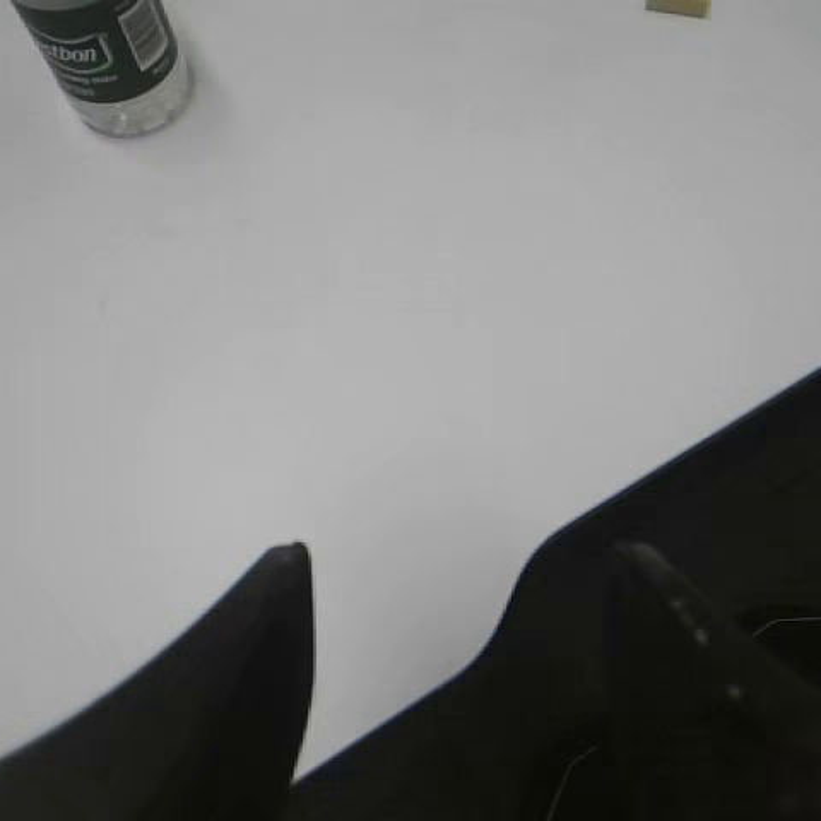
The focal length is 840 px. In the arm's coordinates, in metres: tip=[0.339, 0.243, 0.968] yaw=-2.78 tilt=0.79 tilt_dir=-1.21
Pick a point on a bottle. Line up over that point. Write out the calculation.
Bottle: at (113, 55)
Where the gripper would land: (439, 746)
Offset right in the image ≈ -0.145 m
Offset up in the image ≈ 0.258 m
Image right, in the arm's axes = (cos(yaw), sin(yaw)) = (cos(-2.78), sin(-2.78)) = (-0.935, -0.354)
Image up, in the arm's axes = (-sin(yaw), cos(yaw)) = (0.354, -0.935)
Move = offset right * image right + offset up * image up = -0.145 * (-0.935, -0.354) + 0.258 * (0.354, -0.935) = (0.227, -0.190) m
New position = tip + move = (0.339, 0.243) + (0.227, -0.190) = (0.566, 0.053) m
Length of the move = sqrt(0.227^2 + (-0.190)^2) = 0.296 m
Lined up before the move (within 0.02 m)? 0.296 >= 0.02, so no
